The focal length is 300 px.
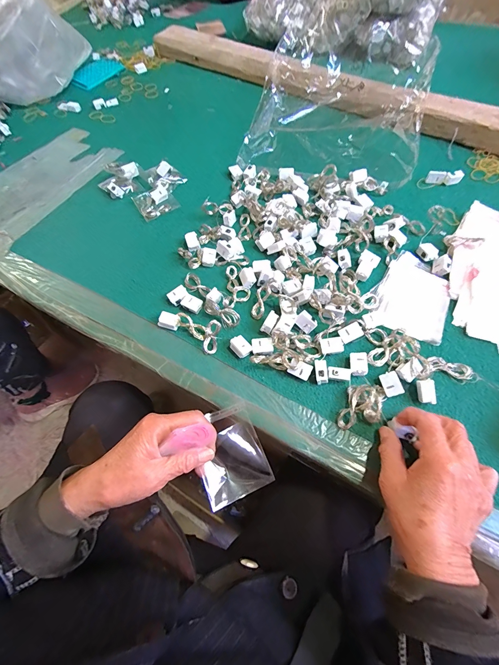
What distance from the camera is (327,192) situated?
50.2 cm

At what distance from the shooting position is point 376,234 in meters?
0.456

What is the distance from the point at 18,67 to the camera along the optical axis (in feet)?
2.198

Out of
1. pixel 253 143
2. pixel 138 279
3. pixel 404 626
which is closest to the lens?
pixel 404 626

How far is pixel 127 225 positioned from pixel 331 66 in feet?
1.736

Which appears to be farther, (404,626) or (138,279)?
(138,279)

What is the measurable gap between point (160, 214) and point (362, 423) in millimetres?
460

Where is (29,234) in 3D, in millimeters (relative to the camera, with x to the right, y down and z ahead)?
(-391, -175, 526)

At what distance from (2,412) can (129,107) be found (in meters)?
0.945

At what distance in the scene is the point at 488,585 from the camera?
722mm

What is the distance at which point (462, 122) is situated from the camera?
53.4cm

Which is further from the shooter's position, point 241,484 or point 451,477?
point 241,484

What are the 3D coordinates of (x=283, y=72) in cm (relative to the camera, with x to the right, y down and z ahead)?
(6.9, -52.6, 59.7)

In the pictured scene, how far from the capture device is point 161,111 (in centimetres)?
67.8

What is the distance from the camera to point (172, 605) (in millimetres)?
218

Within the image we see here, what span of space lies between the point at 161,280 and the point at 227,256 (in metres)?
0.107

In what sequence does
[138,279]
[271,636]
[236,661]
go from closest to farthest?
[236,661] < [271,636] < [138,279]

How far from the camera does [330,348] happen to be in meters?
0.372

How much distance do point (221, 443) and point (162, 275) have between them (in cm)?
27.1

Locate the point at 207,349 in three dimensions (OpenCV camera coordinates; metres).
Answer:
(-0.056, 0.023, 0.390)

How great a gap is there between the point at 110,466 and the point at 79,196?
1.711 ft

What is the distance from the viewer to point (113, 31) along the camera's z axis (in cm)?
89.1

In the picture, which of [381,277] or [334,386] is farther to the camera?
[381,277]
